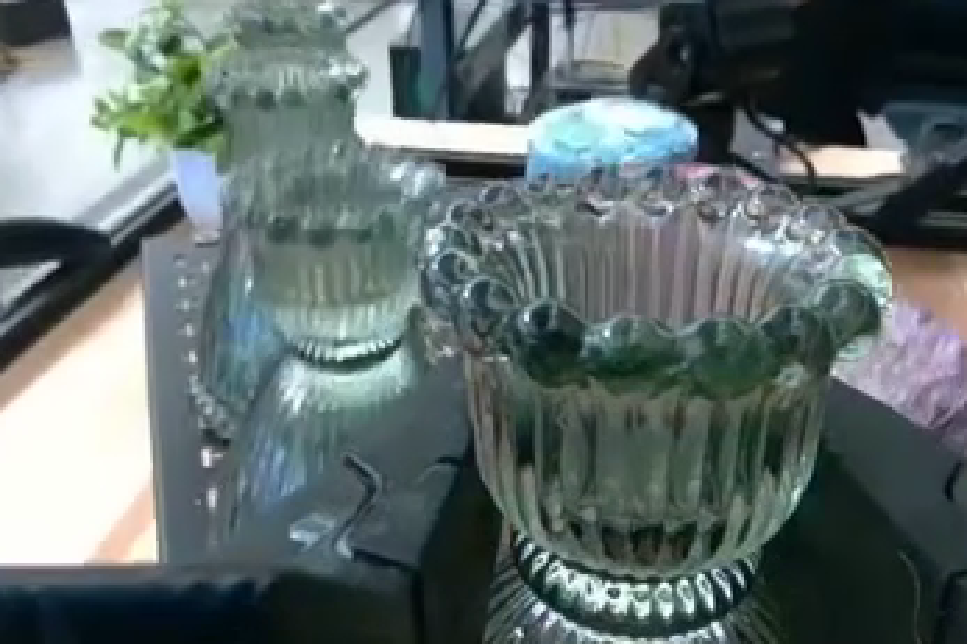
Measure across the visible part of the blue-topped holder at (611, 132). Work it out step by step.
True size ≈ 6.1 cm
Edges: (529, 145), (692, 124)
Size in pixels = √((692 - 529)² + (145 - 124)²) = 164 px
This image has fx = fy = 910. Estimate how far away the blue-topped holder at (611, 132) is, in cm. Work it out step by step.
Distance from the camera = focal length × true size / size in pixels = 910 × 6.1 / 164 = 33.8 cm
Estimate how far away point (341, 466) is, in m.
0.074
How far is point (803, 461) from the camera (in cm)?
7.6
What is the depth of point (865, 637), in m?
0.072
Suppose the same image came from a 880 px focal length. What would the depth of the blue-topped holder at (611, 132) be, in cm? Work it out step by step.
Distance from the camera = focal length × true size / size in pixels = 880 × 6.1 / 164 = 32.7 cm
